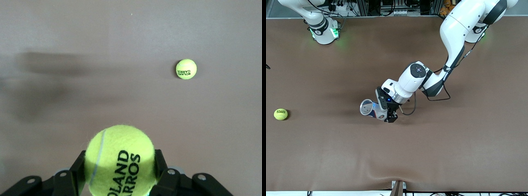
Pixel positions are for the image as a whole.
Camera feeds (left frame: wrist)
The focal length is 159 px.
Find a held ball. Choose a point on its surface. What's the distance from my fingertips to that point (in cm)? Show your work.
Where the fingertips would meet: pixel (121, 156), depth ~ 16.4 cm
Held ball: pixel (120, 160), depth ~ 12.5 cm
Ahead = object depth - fingertip depth = 12.5 - 16.4 = -3.9 cm
Right of the fingertips ~ 0.2 cm
Down from the fingertips ~ -1.1 cm
Total distance = sqrt(ahead**2 + right**2 + down**2) = sqrt((-3.9)**2 + 0.2**2 + (-1.1)**2) = 4.1 cm
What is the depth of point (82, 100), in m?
0.626
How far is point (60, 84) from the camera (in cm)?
61.0
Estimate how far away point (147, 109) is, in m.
0.628
